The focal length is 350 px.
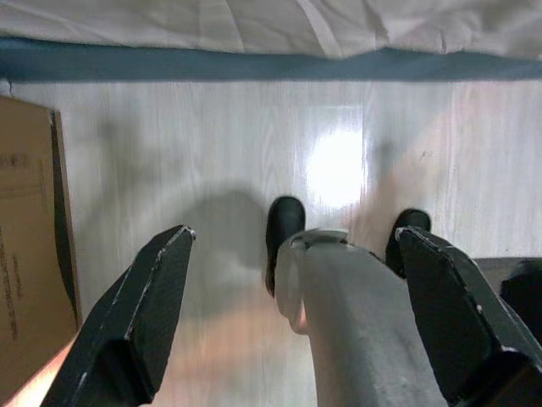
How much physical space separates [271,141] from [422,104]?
0.29m

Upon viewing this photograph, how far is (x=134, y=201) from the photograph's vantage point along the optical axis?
2.097 ft

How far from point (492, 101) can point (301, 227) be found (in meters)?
0.43

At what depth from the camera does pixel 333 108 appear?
63.6cm

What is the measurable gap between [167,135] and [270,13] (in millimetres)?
340

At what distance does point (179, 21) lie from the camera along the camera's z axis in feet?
1.24

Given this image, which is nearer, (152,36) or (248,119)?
(152,36)

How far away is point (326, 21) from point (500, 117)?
1.579 ft

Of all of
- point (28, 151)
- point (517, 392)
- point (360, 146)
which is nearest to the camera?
point (517, 392)

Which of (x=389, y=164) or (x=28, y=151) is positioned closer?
(x=28, y=151)

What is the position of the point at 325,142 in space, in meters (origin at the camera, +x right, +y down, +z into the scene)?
(0.098, -0.108, 0.642)

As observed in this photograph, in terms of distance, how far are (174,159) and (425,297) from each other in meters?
0.59

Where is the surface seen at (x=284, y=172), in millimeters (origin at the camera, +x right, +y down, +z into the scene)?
(23, -52, 642)

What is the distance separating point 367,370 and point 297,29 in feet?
1.15

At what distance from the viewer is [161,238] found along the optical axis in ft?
0.31

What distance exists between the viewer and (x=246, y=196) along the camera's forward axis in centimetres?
64.1

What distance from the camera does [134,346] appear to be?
0.222 feet

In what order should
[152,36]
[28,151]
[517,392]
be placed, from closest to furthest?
[517,392] < [152,36] < [28,151]

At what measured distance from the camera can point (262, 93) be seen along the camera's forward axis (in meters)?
0.62

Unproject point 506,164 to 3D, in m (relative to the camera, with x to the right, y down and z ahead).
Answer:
(0.452, -0.070, 0.665)

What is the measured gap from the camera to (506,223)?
0.68 metres

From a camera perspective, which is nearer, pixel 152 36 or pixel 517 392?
pixel 517 392

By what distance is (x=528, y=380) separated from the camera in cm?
6.5
